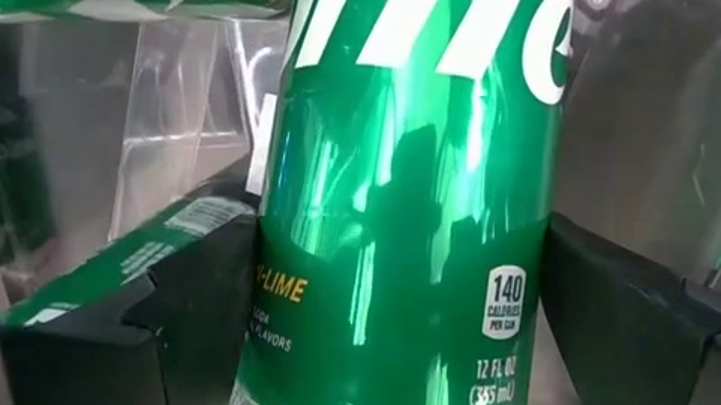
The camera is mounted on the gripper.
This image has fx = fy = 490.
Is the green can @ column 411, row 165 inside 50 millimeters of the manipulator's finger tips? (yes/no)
yes
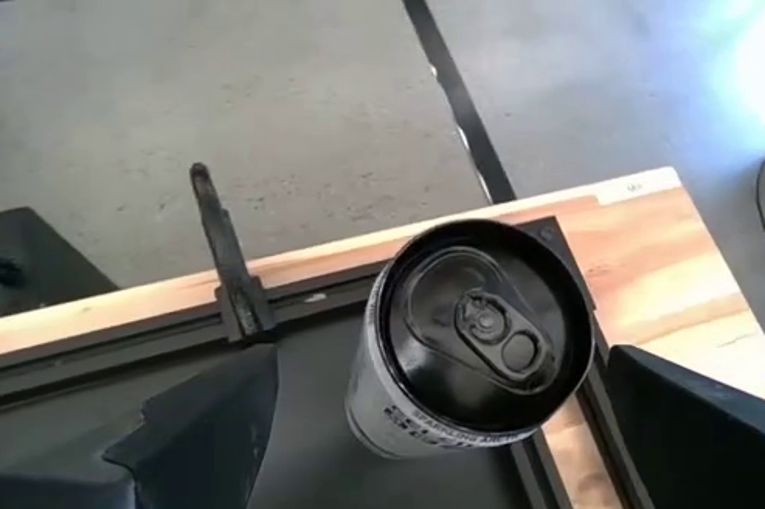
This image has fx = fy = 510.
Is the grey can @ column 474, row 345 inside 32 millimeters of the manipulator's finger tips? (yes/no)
yes
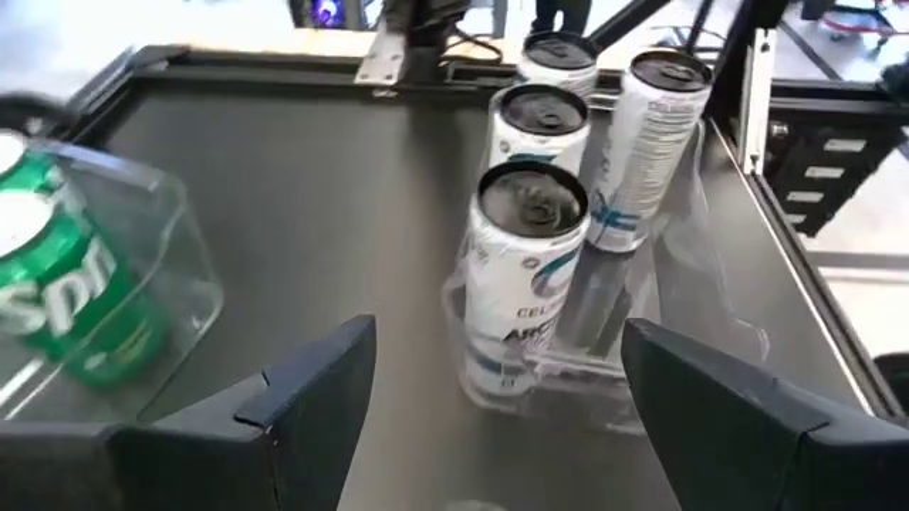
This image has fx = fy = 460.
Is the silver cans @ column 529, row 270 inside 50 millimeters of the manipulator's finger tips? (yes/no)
no
